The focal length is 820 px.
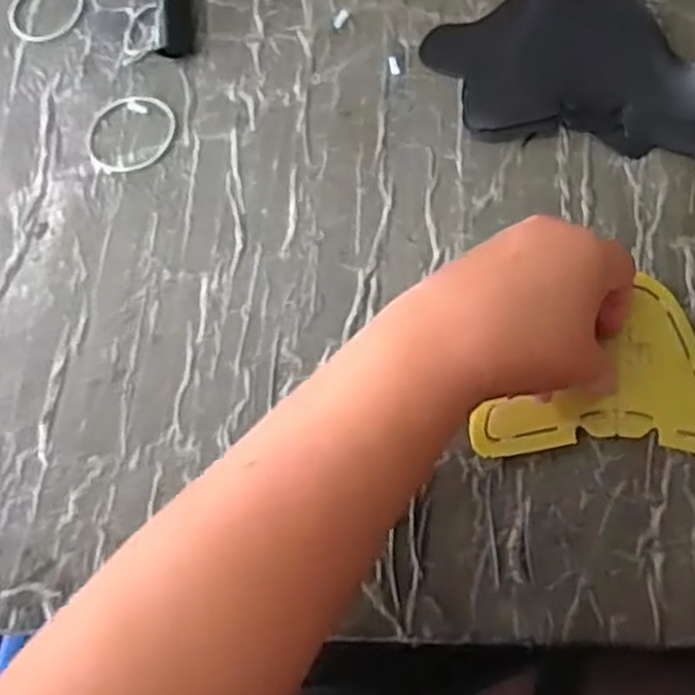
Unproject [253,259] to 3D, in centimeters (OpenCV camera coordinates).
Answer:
(-4.7, -4.9, 44.5)

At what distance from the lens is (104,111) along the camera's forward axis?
471 millimetres

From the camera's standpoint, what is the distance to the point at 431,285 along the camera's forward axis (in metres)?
0.330

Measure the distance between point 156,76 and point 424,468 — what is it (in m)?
0.281

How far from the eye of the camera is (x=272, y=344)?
0.437m

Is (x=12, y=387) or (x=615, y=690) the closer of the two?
(x=615, y=690)

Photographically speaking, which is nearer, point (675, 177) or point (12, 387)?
point (675, 177)

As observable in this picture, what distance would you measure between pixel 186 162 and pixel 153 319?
8.5cm

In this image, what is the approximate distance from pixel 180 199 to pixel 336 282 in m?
0.097

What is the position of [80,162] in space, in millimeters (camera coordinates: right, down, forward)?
(-141, -104, 469)

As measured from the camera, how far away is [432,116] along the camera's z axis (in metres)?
0.438

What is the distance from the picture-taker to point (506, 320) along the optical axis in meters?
0.324

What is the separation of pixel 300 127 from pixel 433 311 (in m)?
0.177

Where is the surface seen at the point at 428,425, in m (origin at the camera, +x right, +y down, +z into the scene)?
(0.032, 0.027, 0.317)

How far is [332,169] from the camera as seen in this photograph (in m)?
0.444

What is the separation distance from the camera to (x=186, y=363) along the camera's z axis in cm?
44.4

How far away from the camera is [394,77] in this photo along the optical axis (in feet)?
1.459

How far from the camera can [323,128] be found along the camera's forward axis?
1.470 feet

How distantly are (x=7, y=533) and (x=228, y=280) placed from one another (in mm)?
148

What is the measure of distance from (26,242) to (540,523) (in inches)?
11.88
